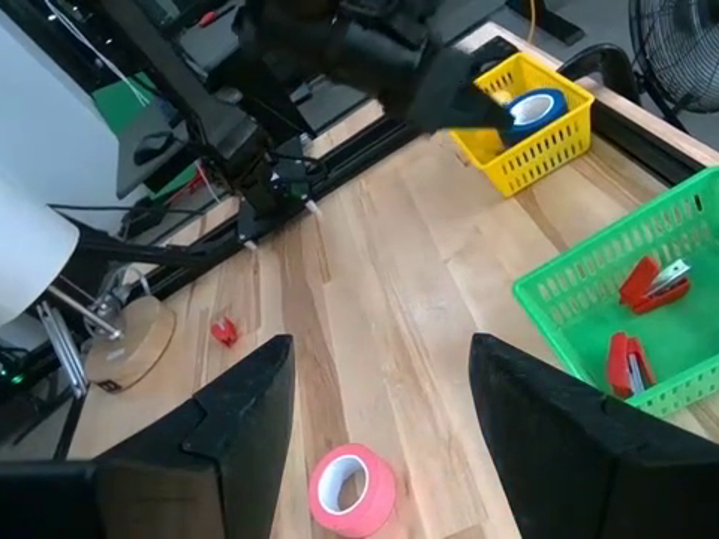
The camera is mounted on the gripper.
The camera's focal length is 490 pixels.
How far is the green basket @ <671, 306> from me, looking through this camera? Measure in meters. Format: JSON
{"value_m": 0.328}

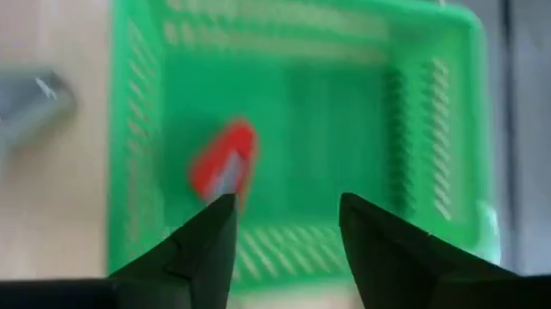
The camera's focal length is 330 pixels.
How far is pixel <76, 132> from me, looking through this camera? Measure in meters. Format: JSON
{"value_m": 0.143}

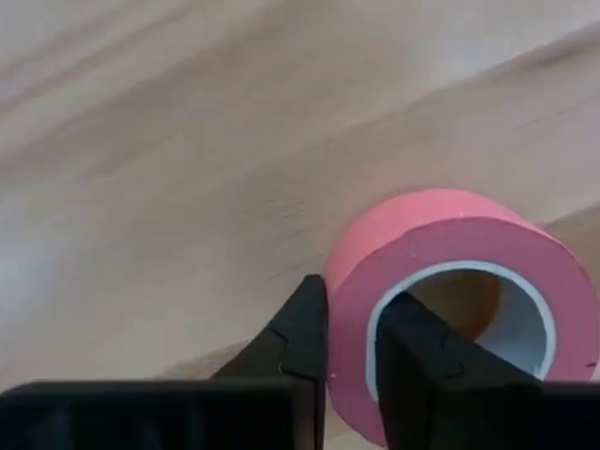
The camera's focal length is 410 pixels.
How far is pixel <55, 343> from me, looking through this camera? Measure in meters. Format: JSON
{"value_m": 0.110}

